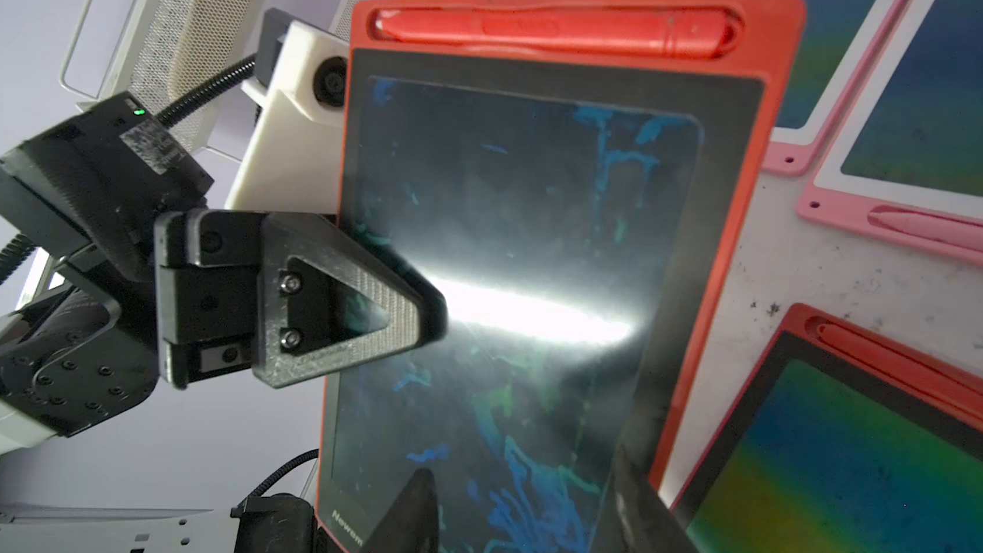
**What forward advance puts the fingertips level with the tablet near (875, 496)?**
42 millimetres

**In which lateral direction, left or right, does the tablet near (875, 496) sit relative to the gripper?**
right

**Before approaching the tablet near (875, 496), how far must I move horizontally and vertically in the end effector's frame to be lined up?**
143 millimetres to the right / 62 millimetres down

